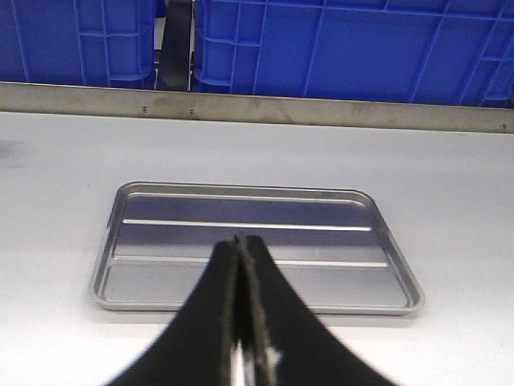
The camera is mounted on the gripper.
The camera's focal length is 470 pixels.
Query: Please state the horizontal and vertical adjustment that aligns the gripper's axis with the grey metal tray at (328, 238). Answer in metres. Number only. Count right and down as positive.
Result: (0.078, 0.145)
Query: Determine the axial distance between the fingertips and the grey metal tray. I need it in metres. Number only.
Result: 0.252
